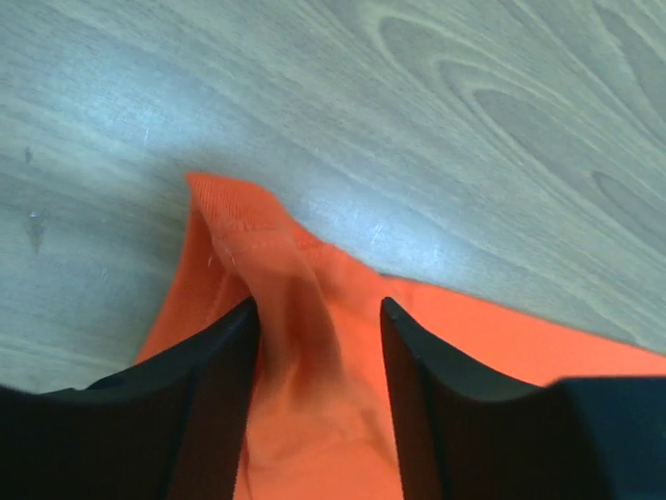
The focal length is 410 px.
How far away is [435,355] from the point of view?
8.9 centimetres

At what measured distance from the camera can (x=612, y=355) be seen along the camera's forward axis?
266 millimetres

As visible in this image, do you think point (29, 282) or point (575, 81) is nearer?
point (29, 282)

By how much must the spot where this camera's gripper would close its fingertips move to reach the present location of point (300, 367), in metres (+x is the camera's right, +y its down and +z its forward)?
(-0.008, 0.026, 0.014)

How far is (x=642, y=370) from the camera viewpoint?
0.919ft

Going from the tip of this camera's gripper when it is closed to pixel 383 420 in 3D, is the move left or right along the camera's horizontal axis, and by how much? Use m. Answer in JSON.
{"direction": "right", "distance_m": 0.029}

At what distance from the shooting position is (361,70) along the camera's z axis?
0.173 meters

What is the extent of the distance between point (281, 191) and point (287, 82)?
43mm

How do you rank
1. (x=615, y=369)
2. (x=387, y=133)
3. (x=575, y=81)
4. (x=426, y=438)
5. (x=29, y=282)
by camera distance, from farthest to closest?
(x=615, y=369) > (x=575, y=81) > (x=387, y=133) > (x=29, y=282) > (x=426, y=438)

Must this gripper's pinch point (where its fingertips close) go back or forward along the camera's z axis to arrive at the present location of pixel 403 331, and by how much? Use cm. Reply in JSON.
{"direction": "back", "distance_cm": 4.3}

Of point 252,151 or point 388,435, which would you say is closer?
point 252,151

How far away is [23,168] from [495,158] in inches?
7.91

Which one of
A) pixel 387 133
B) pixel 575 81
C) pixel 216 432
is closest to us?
pixel 216 432

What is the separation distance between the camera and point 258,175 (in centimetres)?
16.6

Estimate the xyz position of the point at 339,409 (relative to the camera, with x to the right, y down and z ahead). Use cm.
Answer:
(0.2, 6.9, 18.2)

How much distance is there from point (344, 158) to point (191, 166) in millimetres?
63

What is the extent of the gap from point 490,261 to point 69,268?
193 mm

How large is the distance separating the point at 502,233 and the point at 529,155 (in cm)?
4.3

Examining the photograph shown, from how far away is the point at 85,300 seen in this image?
15.1cm

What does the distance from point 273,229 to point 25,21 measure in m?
0.103

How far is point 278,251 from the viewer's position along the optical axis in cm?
14.3

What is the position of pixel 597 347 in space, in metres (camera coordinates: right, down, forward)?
(0.168, 0.059, 0.259)

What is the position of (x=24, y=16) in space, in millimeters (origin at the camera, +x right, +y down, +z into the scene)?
(-100, -77, 130)

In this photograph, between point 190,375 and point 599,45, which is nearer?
point 190,375

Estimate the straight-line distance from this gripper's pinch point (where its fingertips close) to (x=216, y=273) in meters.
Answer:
0.043

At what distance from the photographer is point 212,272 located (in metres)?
0.159

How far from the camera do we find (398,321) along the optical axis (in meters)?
0.115
